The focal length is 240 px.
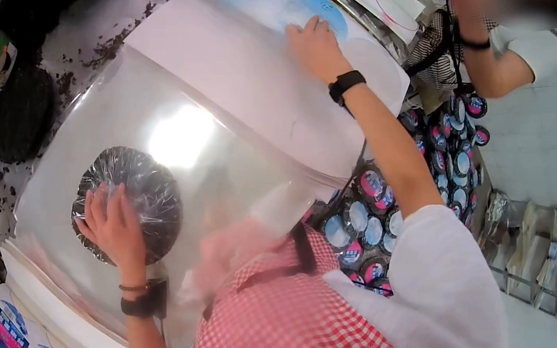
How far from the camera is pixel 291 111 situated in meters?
0.41

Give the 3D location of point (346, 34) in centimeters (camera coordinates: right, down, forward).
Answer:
(14.0, -28.5, 41.9)

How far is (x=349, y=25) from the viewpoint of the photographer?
0.43m

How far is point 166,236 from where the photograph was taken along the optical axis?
1.137 feet

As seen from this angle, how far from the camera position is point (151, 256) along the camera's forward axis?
334mm

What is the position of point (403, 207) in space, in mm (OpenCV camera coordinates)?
(162, 40, 282)

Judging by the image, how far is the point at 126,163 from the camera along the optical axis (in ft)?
1.06

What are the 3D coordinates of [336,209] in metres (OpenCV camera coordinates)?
(0.295, 0.174, 1.189)

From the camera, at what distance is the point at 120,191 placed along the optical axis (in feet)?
1.02

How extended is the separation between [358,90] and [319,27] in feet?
0.52

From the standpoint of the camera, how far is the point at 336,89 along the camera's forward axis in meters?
0.34

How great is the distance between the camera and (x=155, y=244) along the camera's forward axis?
1.102 feet

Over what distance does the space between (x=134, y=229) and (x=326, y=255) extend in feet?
1.13

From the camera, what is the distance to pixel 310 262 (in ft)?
1.30

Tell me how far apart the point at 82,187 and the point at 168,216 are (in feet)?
0.54
